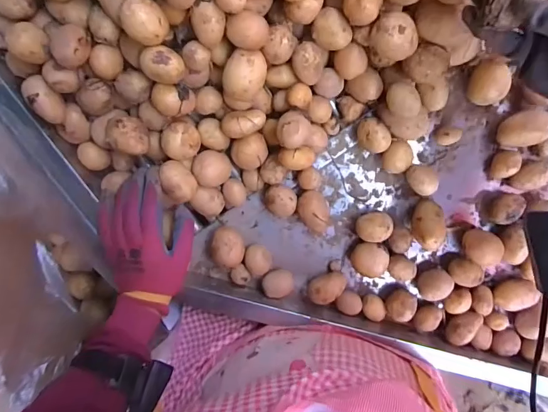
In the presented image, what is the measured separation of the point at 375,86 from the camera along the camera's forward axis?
46.0 centimetres

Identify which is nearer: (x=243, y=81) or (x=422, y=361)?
(x=243, y=81)

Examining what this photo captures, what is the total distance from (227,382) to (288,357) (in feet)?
0.24

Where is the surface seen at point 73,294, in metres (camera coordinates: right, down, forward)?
(-0.378, 0.168, 0.725)

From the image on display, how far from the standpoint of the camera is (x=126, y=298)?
0.45 meters

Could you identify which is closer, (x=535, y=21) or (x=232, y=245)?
(x=535, y=21)

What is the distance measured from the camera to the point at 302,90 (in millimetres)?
444

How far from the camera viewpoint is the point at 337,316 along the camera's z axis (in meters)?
0.52

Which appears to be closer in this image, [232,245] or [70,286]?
[232,245]

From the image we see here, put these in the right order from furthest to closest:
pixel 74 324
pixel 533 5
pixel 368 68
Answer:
pixel 74 324
pixel 368 68
pixel 533 5

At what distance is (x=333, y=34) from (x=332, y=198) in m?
0.20

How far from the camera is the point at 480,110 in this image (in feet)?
1.61

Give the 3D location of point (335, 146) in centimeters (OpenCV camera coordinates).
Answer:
(8.1, -7.8, 50.6)

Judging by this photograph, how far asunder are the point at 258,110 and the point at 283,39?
84 mm

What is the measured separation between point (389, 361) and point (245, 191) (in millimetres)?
269

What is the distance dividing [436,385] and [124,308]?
37.2 cm

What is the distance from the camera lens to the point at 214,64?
1.479 feet

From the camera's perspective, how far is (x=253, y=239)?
0.53 m

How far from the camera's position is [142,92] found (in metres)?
0.44

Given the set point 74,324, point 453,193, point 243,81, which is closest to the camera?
point 243,81

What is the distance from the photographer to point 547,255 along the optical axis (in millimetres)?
312

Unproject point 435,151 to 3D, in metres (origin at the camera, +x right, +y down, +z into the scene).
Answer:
(0.211, -0.072, 0.502)

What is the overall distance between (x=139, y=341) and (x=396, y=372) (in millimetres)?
288
